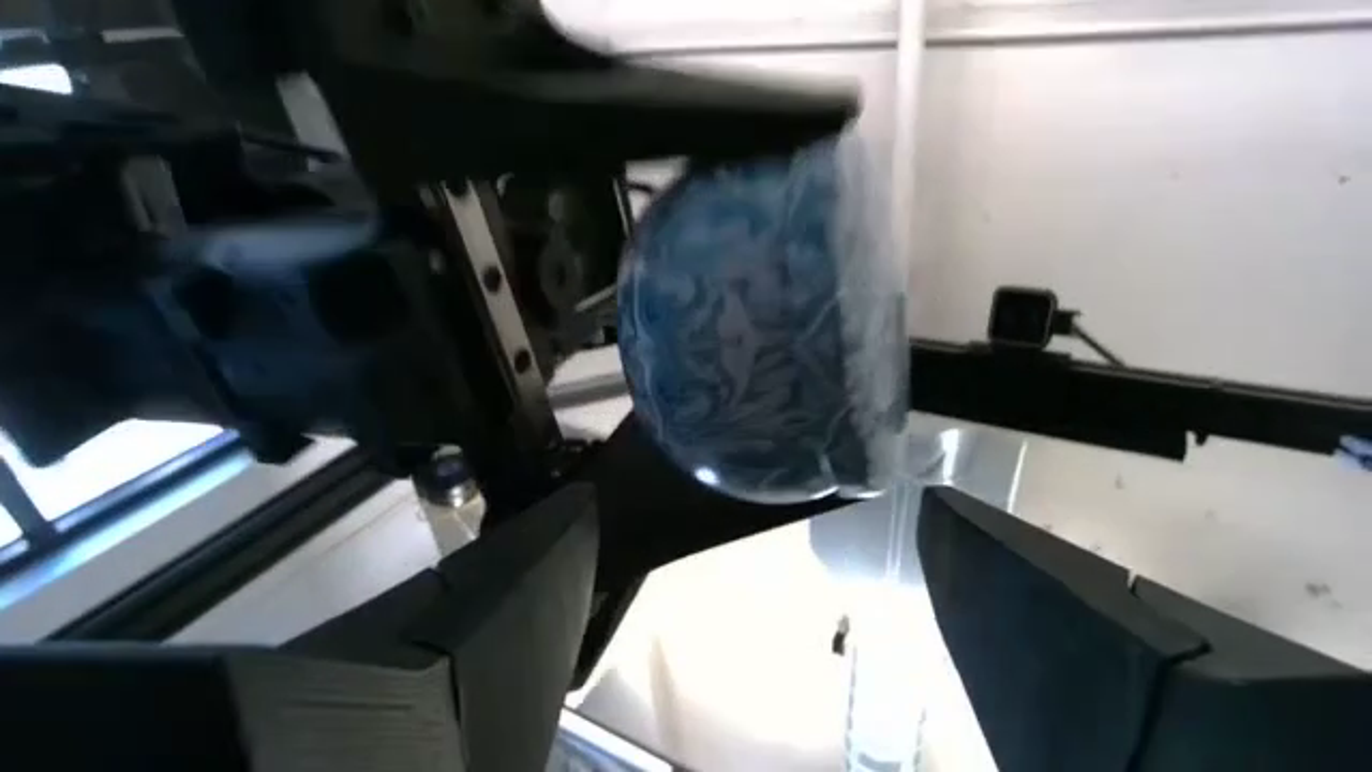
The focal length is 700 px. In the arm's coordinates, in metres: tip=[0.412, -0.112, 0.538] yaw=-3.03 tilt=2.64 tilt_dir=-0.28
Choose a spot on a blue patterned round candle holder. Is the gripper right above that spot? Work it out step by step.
Blue patterned round candle holder: pixel (749, 333)
Where the gripper would land: (756, 513)
Offset right in the image ≈ -0.004 m
Offset up in the image ≈ -0.028 m (measured parallel to the ground, though from here the point appears above the landing spot)
Image right, in the arm's axes = (cos(yaw), sin(yaw)) = (cos(-3.03), sin(-3.03)) = (-0.994, -0.111)
Image up, in the arm's axes = (-sin(yaw), cos(yaw)) = (0.111, -0.994)
Move = offset right · image right + offset up · image up = -0.004 · (-0.994, -0.111) + (-0.028) · (0.111, -0.994) = (0.001, 0.028) m
New position = tip + move = (0.412, -0.112) + (0.001, 0.028) = (0.413, -0.084) m
Distance to move = √(0.001² + 0.028²) = 0.028 m
Lined up (within 0.02 m)? 0.028 ≥ 0.02, so no
